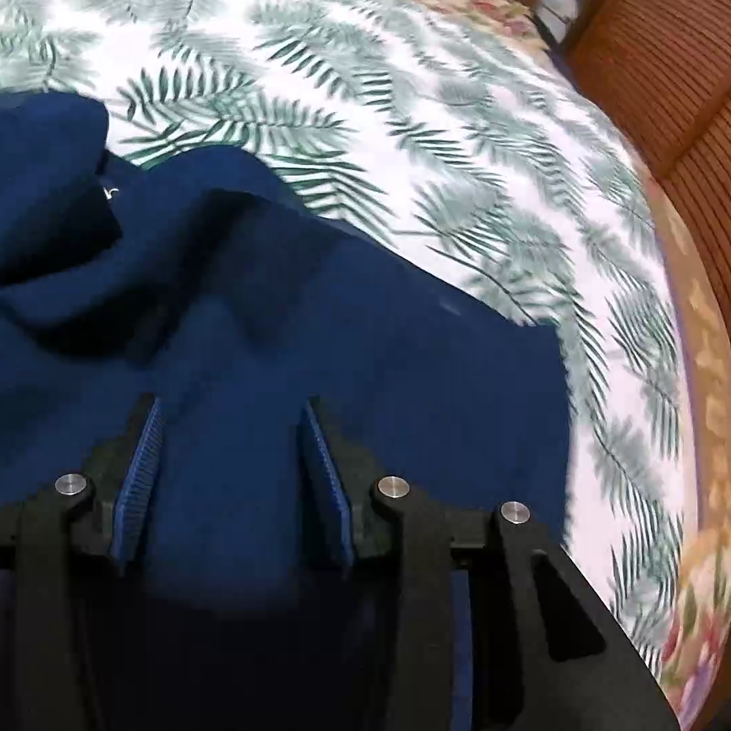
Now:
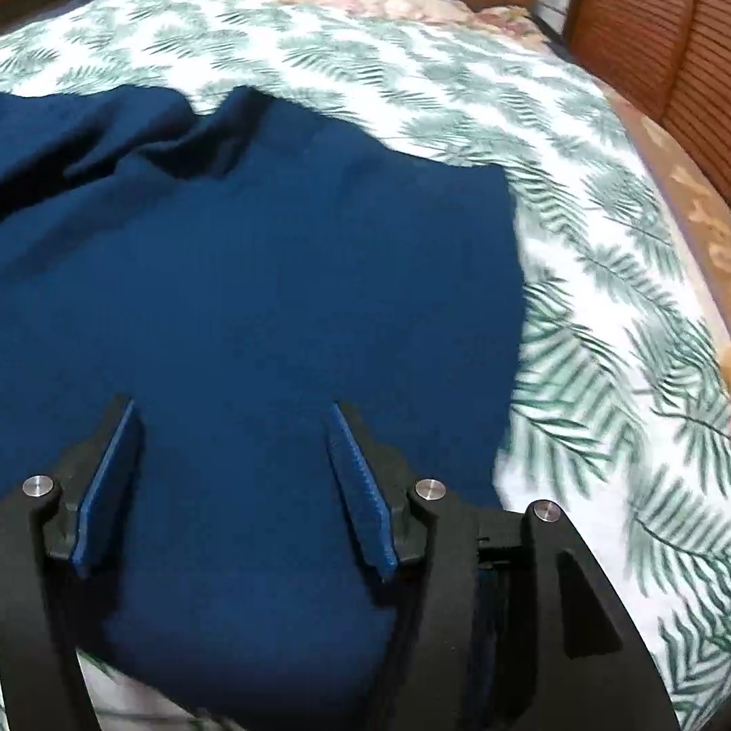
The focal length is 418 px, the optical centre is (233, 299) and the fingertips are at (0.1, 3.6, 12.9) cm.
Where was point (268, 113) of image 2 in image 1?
[246, 218]
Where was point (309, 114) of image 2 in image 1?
[311, 222]
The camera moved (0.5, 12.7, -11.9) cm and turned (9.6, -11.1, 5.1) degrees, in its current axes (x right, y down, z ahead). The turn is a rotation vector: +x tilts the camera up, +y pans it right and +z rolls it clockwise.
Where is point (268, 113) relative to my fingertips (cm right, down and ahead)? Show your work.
In image 1: (246, 218)
Lens distortion: too large to triangulate
Estimated depth ≈ 27.3 cm
Right of the camera ≈ 2.4 cm
Down from the camera ≈ -13.2 cm
Offset = (right, down, depth) − fingertips = (2.4, -13.2, 27.3) − (0.1, 3.6, 12.9) = (2.3, -16.8, 14.4) cm
Would the fingertips close on that exact spot? no
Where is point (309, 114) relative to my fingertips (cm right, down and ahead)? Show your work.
In image 1: (311, 222)
Lens distortion: too large to triangulate
Estimated depth ≈ 27.6 cm
Right of the camera ≈ 5.5 cm
Down from the camera ≈ -13.3 cm
Offset = (right, down, depth) − fingertips = (5.5, -13.3, 27.6) − (0.1, 3.6, 12.9) = (5.4, -16.9, 14.7) cm
Would the fingertips close on that exact spot? no
